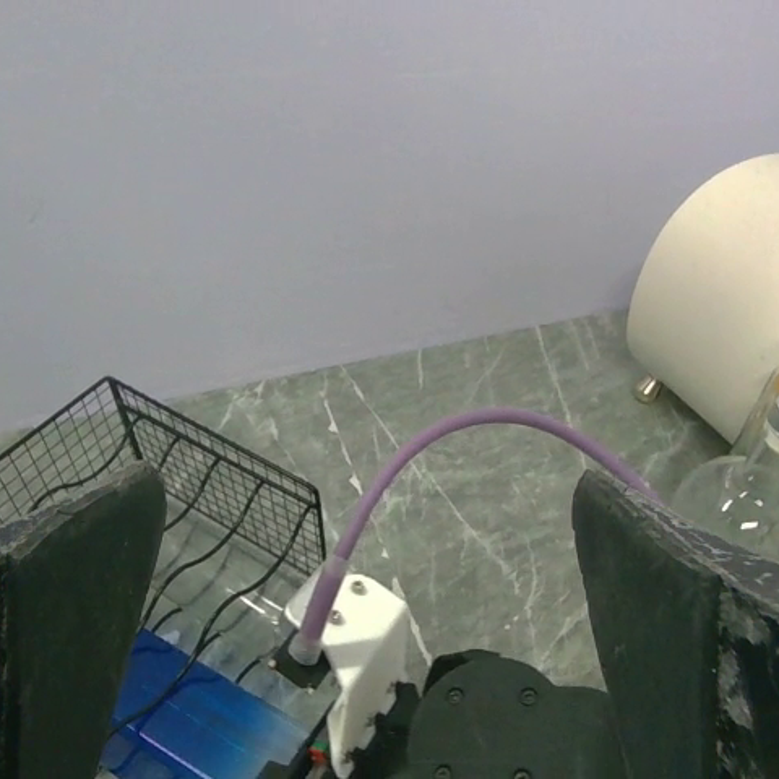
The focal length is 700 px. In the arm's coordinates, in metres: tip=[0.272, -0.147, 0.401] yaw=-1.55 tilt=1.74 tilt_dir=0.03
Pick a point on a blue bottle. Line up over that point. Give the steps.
Blue bottle: at (198, 714)
Spot straight below the gripper: below the picture
Gap right in the picture ≈ -0.100 m
Gap up in the picture ≈ 0.090 m
Picture right, in the arm's axes = (cos(yaw), sin(yaw)) = (cos(-1.55), sin(-1.55)) = (0.021, -1.000)
Picture up, in the arm's axes = (-sin(yaw), cos(yaw)) = (1.000, 0.021)
Move = gap right × picture right + gap up × picture up = -0.100 × (0.021, -1.000) + 0.090 × (1.000, 0.021) = (0.088, 0.102) m
New position = tip + move = (0.272, -0.147) + (0.088, 0.102) = (0.360, -0.045) m
Distance to move = √(0.088² + 0.102²) = 0.135 m
Lined up to begin with (within 0.02 m)? 0.135 ≥ 0.02, so no
